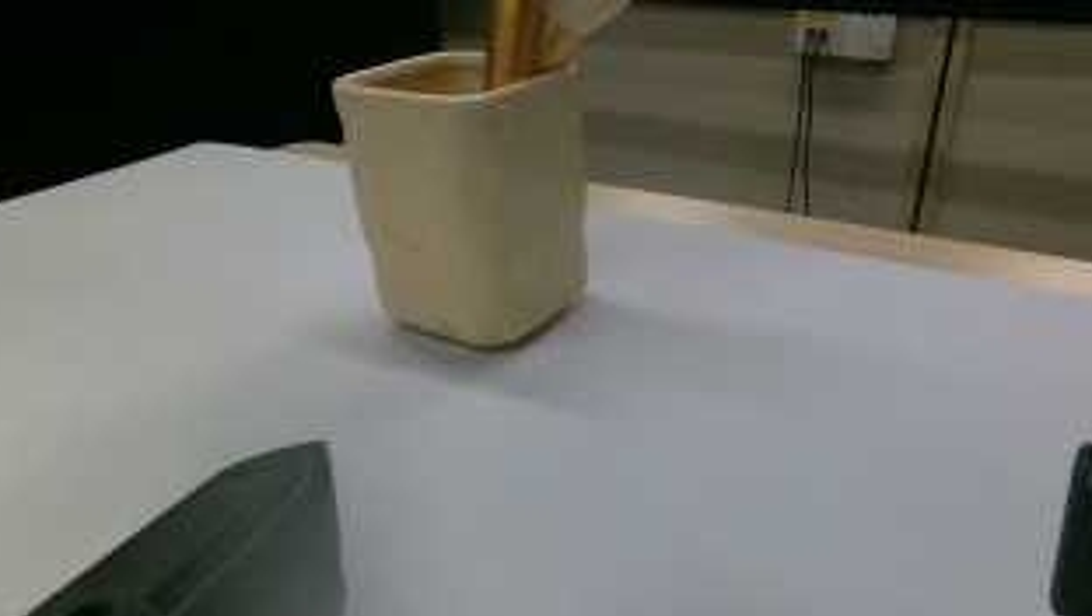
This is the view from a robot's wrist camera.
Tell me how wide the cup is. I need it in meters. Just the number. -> 0.095
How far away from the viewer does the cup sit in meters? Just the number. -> 0.290
